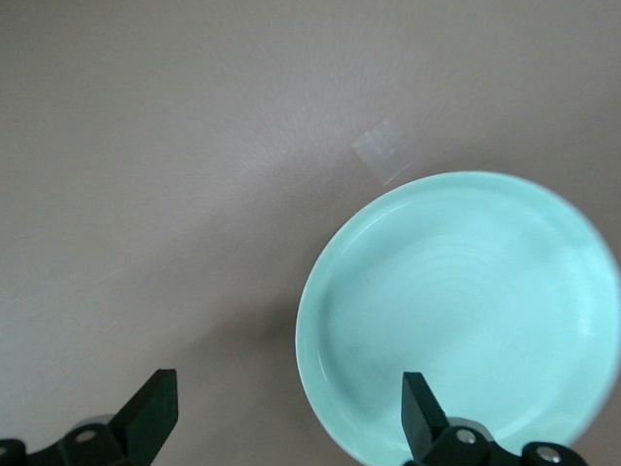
How far is it from the spot at <67, 426> over to the spot at <441, 215> in millimeters? Return JSON.
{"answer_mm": 254}
Tell me how far into the scene the spot at <67, 426> sits, measured from the camera. I need it in millimeters. Return JSON.
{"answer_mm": 229}
Tell me if the spot at <437, 246> is beyond 90 mm from the camera. Return JSON.
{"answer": true}
Depth reading at the spot at <593, 407> in millimeters? Return JSON.
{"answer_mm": 213}
